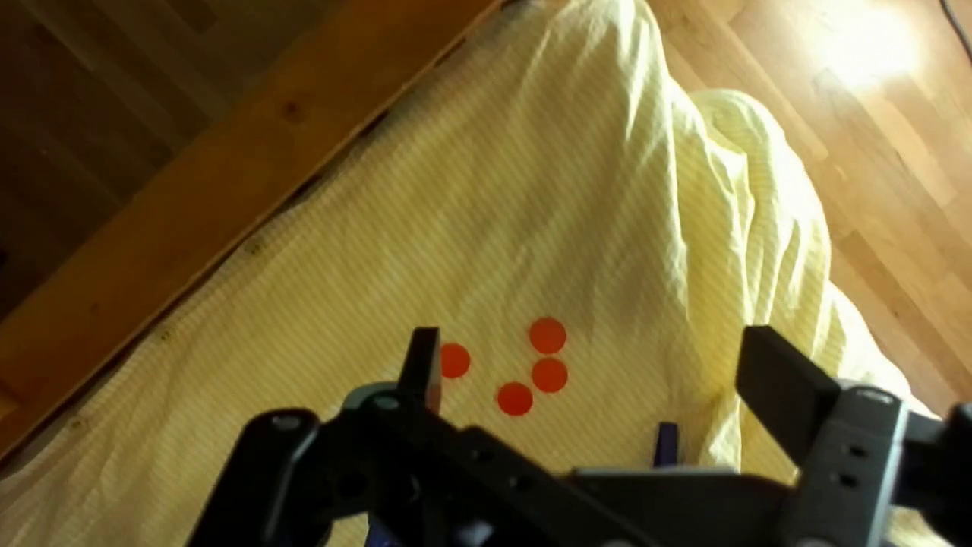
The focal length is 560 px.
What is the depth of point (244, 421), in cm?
50.4
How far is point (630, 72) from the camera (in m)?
0.447
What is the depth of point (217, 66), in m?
1.309
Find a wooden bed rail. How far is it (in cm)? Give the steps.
Location: (227, 166)
Opposite edges: (182, 153), (251, 228)
Size in pixels = √((251 − 182)² + (228 − 153)²) = 102 px
Physical size ≈ 6.6 cm
Distance from the camera = focal length × physical size / size in pixels = 560 × 6.6 / 102 = 36.2 cm
